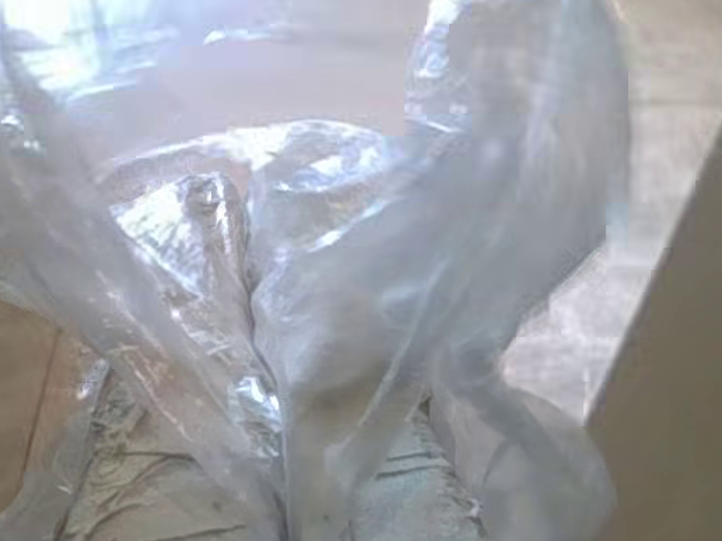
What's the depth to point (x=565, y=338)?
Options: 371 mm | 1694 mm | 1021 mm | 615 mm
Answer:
1021 mm
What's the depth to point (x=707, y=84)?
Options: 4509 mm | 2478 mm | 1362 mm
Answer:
1362 mm
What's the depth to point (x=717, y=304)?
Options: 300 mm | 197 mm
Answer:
300 mm
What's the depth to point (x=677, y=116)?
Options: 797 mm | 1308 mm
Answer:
1308 mm
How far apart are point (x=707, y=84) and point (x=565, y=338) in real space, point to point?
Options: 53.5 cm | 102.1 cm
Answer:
53.5 cm
